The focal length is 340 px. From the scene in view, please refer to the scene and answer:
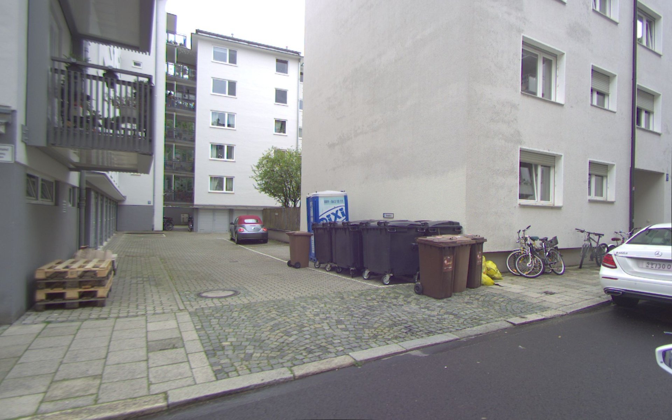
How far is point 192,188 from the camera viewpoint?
32528 millimetres

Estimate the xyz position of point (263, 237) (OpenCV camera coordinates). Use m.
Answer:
(-4.23, 1.35, 19.36)

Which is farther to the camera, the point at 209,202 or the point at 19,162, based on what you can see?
the point at 209,202

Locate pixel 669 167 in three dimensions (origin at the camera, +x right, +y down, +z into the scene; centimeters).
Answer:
(1312, -174, 1367)

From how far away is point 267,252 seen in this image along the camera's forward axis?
13.7 meters

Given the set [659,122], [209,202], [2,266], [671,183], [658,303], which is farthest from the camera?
[209,202]

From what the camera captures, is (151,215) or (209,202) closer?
(151,215)

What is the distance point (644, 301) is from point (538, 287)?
5.39 ft

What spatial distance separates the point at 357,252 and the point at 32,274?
5.85 meters

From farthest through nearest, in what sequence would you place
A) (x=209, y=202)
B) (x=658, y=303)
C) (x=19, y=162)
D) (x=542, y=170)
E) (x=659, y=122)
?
(x=209, y=202)
(x=659, y=122)
(x=542, y=170)
(x=658, y=303)
(x=19, y=162)

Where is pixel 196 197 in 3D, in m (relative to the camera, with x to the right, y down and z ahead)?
(-12.35, -1.21, 30.04)

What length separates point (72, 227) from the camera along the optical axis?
8.46 m

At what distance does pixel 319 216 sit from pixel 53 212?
667 cm

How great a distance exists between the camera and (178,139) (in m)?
32.0

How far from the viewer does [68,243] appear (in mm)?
7927

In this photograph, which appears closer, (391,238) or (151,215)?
(391,238)

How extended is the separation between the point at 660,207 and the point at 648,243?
36.1 ft

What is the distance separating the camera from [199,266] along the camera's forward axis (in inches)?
395

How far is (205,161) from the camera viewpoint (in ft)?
99.3

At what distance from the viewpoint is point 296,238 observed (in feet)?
34.0

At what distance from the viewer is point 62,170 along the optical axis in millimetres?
7195

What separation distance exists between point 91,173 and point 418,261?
8.58 m

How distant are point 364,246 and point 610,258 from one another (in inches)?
175
